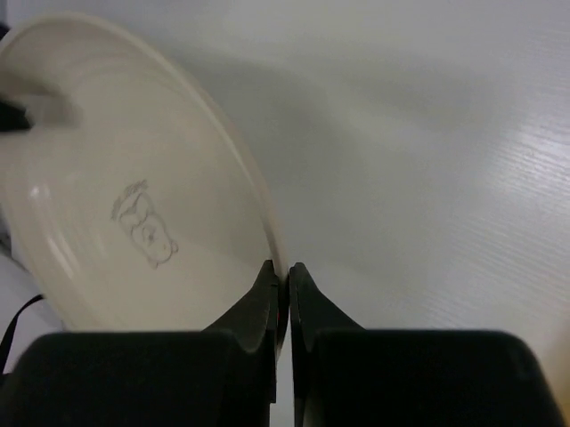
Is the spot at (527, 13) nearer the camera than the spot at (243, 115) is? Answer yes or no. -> Yes.
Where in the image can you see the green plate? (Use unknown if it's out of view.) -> unknown
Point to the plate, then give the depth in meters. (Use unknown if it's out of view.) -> (116, 177), 0.184 metres
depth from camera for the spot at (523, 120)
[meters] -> 0.221
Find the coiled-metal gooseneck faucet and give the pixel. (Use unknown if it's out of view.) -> unknown
